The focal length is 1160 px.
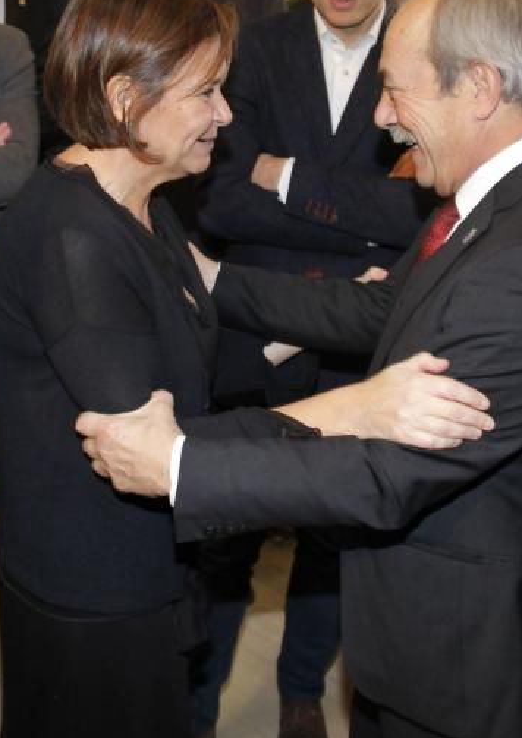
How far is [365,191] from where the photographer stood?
111 inches

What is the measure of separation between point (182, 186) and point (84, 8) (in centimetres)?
143

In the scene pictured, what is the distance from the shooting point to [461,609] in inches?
74.7

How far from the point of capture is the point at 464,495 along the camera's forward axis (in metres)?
1.87

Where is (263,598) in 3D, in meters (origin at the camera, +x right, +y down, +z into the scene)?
(0.01, 0.75, 3.83)

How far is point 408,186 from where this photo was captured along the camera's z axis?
2.84 metres

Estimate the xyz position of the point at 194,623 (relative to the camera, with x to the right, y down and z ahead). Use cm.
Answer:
(-12, 46, 213)

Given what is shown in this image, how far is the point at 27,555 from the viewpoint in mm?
2023

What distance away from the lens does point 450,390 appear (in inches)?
67.4

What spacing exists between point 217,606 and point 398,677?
3.86ft

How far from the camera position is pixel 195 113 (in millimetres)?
1953

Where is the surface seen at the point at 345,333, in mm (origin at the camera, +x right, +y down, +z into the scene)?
(185, -79, 2551)

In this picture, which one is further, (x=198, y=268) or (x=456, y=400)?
(x=198, y=268)

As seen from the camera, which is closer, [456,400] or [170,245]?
[456,400]

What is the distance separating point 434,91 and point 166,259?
0.52m

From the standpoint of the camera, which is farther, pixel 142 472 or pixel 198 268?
pixel 198 268

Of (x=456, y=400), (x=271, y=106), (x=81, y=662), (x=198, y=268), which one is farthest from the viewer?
(x=271, y=106)

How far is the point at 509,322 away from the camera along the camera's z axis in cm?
168

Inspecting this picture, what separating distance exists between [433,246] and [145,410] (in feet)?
2.07

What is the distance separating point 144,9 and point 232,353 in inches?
49.1

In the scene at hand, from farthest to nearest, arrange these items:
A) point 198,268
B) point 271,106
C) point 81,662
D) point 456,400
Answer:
1. point 271,106
2. point 198,268
3. point 81,662
4. point 456,400

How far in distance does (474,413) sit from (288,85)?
1485 mm

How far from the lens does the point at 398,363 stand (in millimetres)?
1812
